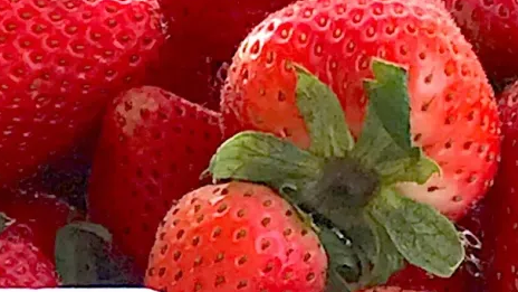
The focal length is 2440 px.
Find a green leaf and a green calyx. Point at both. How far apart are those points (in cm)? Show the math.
Green leaf: at (264, 161), depth ≈ 34.9 cm
Green calyx: at (352, 181), depth ≈ 35.0 cm
Difference across the image ≈ 1.3 cm
Depth difference = 35.0 - 34.9 = 0.1 cm
Straight-line distance = √(difference across the image² + depth difference²) = √(1.3² + 0.1²) = 1.3 cm
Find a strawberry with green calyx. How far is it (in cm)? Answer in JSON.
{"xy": [0, 54], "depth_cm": 37.3}
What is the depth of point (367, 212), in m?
0.349
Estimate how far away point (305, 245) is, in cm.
34.4
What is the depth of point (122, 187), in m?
0.378
